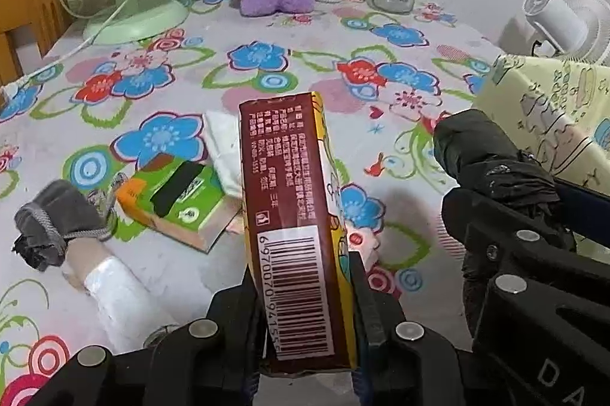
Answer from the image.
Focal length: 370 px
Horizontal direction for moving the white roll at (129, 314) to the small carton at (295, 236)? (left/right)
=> Right.
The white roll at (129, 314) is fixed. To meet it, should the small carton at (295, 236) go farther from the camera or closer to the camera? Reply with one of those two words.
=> Farther.
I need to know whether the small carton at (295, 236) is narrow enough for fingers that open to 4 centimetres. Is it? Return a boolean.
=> True
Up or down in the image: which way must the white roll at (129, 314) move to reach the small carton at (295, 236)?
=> Up.
